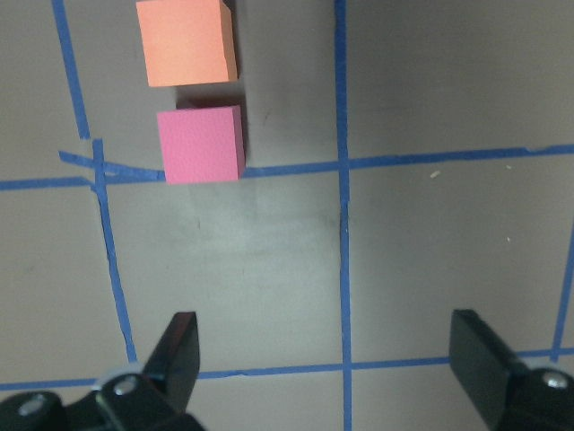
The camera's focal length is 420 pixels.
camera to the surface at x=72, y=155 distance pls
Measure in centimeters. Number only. 39.6
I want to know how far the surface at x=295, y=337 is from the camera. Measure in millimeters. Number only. 466
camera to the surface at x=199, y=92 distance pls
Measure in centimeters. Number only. 38.0
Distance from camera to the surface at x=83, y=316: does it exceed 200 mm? yes
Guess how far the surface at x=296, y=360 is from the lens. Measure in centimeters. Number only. 47.6
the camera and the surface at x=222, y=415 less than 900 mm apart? yes
